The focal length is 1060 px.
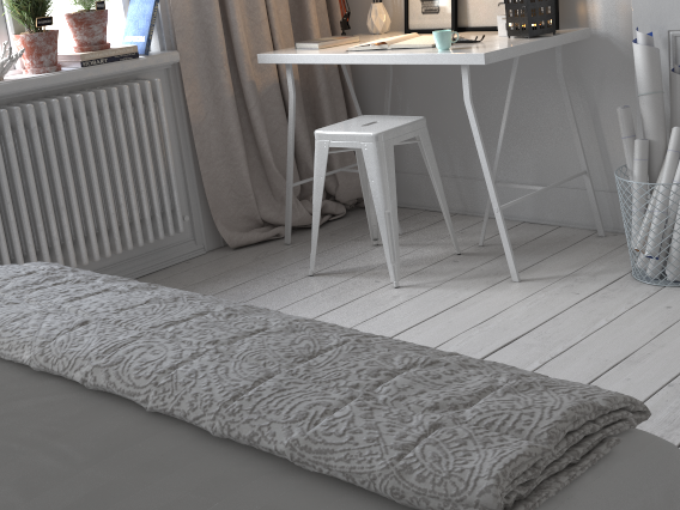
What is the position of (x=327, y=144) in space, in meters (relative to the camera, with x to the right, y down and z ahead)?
(-0.04, -0.39, 3.72)

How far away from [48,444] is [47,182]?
2.39 metres

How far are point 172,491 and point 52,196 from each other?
2650 mm

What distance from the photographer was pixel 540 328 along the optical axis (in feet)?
10.3

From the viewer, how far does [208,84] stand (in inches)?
165

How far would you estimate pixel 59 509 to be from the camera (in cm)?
129

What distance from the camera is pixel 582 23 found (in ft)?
12.5

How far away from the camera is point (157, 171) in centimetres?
407

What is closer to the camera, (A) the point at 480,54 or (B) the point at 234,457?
(B) the point at 234,457

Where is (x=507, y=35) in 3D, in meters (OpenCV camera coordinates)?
(0.60, -0.79, 3.76)

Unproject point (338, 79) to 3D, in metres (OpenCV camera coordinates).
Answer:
(-0.01, -0.76, 4.57)

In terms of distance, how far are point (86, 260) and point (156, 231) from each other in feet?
1.05

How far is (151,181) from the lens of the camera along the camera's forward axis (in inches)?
158

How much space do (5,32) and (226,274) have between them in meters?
1.16

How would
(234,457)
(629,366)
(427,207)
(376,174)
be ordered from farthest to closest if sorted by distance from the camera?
(427,207)
(376,174)
(629,366)
(234,457)

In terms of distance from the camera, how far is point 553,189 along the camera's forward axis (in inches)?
162

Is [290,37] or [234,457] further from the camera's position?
[290,37]

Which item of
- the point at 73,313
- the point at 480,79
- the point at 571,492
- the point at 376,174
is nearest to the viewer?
the point at 571,492

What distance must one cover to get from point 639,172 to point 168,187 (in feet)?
5.84

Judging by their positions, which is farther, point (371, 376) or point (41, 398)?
point (41, 398)

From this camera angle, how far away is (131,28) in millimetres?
4059

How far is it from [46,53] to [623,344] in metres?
2.18

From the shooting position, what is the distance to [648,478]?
1247 millimetres
